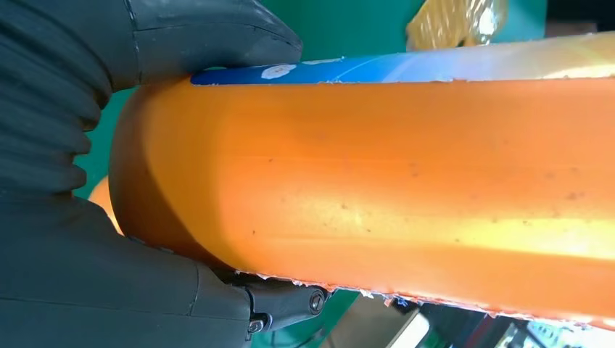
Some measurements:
### Next: point <312, 55> or point <505, 25>, which is closer to the camera?
point <312, 55>

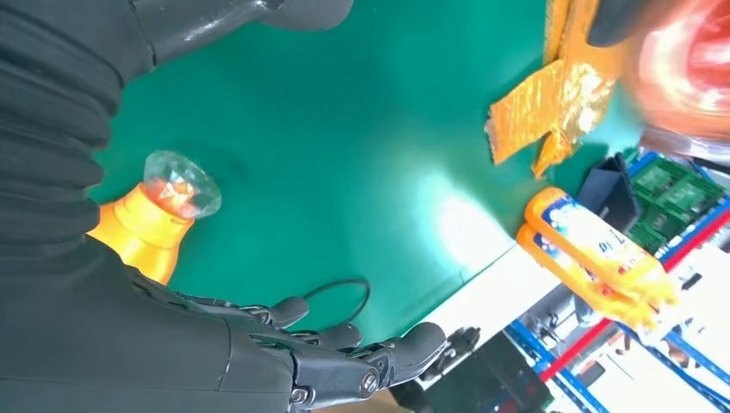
### Next: point <627, 107> or point <225, 291>, which is closer to the camera?
point <225, 291>

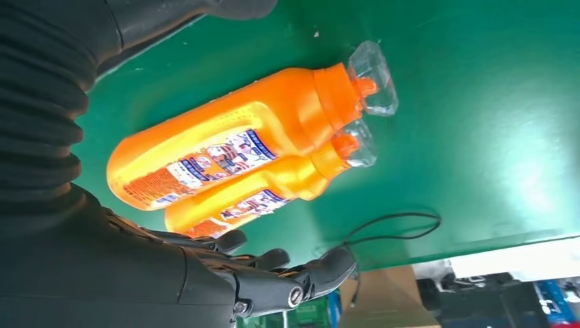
### Next: point <308, 92> or point <414, 304>, which is closer to the camera?
point <308, 92>

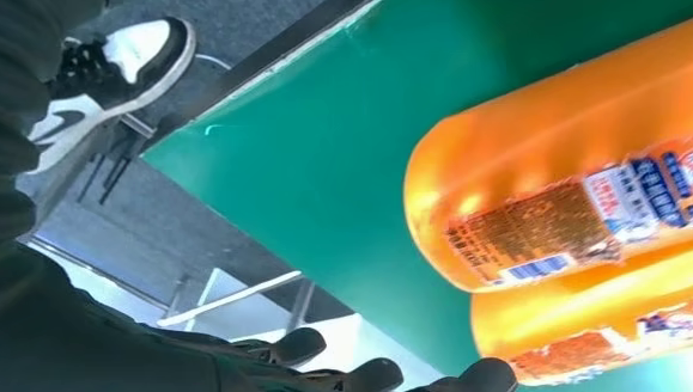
### Next: point <657, 147> or point <541, 155>, which is closer to the camera?
point <657, 147>

